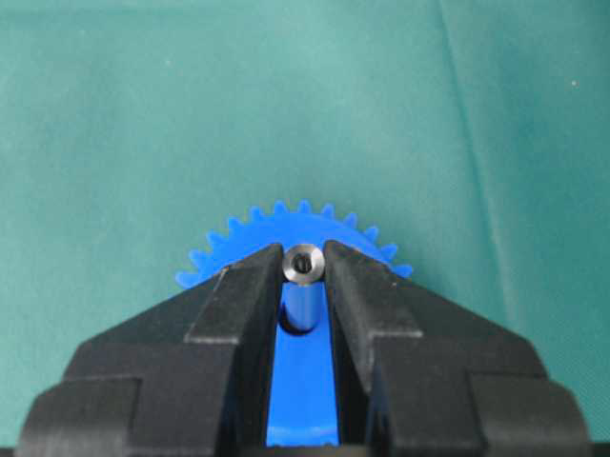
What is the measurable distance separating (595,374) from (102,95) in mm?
220

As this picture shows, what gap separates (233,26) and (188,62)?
2.5 centimetres

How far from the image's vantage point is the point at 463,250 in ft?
0.785

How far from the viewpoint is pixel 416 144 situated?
0.249 m

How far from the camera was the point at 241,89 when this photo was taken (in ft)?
0.826

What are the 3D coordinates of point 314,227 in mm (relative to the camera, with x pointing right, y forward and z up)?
(4, 199, 3)

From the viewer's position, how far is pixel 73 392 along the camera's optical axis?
0.251 ft

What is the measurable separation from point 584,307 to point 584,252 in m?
0.022

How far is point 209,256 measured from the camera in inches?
7.77

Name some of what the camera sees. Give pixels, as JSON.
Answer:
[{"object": "shaft", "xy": [302, 263]}]

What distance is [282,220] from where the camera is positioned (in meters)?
0.200

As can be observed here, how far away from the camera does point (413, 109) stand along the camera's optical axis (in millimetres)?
252

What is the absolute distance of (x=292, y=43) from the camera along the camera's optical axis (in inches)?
10.14

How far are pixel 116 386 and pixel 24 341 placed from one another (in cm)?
16.9

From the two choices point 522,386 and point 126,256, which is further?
point 126,256

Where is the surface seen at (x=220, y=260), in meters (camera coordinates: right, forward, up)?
(-0.026, 0.197, -0.007)

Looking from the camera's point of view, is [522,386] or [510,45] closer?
[522,386]
